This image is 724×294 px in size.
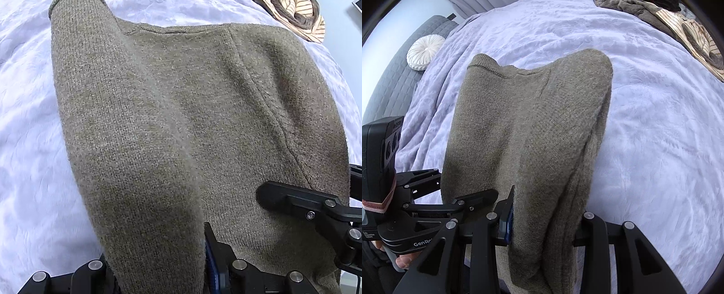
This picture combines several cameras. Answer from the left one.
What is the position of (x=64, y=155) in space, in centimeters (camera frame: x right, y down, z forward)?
(-12.2, 0.5, 17.5)

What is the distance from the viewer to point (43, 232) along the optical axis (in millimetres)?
143

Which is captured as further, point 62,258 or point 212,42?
point 212,42

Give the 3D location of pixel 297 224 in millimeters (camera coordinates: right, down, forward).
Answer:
(110, 66, 143)

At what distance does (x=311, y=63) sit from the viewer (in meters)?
0.194

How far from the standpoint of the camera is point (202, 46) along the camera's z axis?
190 mm

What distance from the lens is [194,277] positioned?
2.76 inches

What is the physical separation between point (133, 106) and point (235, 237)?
4.87 inches

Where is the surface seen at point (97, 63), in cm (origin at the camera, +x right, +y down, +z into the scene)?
(-4.2, -4.5, 8.6)

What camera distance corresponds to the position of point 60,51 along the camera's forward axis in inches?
3.36

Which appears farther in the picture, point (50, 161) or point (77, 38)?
point (50, 161)

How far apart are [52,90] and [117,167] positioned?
0.654 ft

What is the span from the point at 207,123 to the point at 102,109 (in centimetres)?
10.5

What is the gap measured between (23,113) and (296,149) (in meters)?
0.308

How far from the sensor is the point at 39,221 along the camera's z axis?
0.146 meters

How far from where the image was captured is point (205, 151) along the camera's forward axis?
159 mm

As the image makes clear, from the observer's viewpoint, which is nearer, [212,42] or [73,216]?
[73,216]

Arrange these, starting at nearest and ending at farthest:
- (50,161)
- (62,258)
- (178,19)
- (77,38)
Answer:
1. (77,38)
2. (62,258)
3. (50,161)
4. (178,19)

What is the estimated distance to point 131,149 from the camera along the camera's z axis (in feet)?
0.244

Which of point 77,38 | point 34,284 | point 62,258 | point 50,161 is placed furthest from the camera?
point 50,161

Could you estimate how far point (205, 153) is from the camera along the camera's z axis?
0.158 metres

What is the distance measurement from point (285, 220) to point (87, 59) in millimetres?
189

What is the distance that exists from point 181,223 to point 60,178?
154 millimetres
